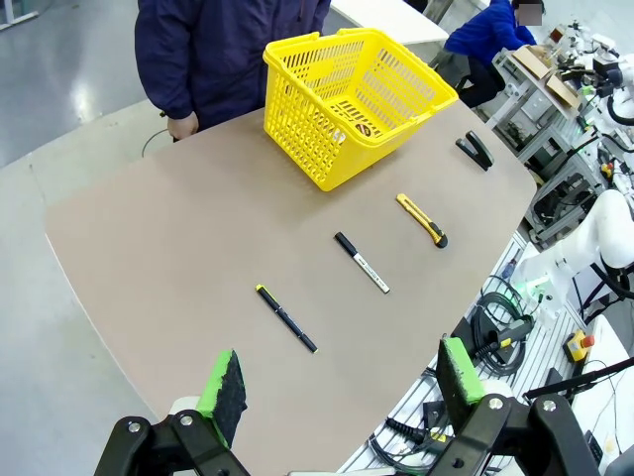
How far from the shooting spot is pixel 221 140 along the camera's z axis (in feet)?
2.132

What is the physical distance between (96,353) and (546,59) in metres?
3.312

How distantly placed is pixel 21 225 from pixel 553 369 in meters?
2.095

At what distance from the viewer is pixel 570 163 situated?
77.55 inches

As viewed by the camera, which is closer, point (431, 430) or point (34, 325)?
point (431, 430)

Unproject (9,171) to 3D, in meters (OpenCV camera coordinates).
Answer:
(-1.519, -0.349, 1.286)

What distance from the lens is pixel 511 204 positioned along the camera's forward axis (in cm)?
89.4

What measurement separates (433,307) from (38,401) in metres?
1.377

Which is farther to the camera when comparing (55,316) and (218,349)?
(55,316)

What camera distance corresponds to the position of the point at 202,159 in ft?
2.022

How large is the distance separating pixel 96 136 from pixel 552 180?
2.895m

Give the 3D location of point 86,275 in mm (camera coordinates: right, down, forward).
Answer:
(-340, 50, 456)

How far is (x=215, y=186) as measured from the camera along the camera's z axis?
0.600m

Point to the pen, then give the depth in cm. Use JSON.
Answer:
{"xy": [285, 318], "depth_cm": 53.0}

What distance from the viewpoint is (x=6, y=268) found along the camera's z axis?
1106mm

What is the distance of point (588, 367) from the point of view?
84.1cm

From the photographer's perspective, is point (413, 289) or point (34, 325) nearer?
point (413, 289)

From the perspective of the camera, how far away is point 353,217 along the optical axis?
0.671 metres
